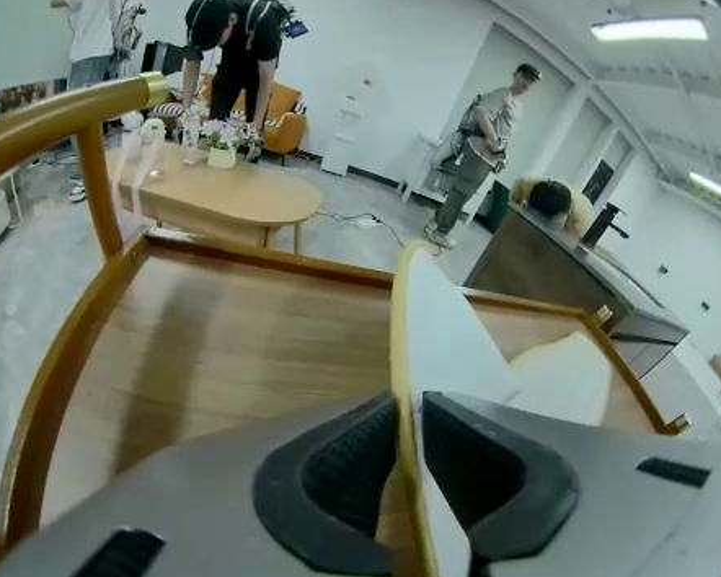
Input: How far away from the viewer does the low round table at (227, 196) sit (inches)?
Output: 29.3 in or so.
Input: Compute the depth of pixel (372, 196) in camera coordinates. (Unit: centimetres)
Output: 247.8 cm.
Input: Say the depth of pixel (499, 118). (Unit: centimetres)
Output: Pixel (499, 118) sits about 148.3 cm away.
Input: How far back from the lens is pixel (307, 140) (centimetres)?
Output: About 268.8 cm from the camera.
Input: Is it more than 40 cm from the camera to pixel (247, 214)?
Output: yes
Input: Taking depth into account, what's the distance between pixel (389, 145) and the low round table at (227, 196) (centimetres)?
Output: ~252.7 cm
